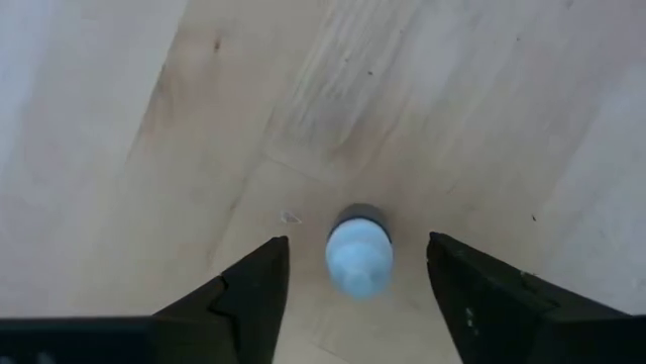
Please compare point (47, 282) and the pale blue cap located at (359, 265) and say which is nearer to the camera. pale blue cap located at (359, 265)
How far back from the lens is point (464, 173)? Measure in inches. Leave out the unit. 4.5
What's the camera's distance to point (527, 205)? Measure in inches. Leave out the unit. 4.4
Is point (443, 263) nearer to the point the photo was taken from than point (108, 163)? Yes
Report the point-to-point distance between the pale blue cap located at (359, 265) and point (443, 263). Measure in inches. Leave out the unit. 1.0
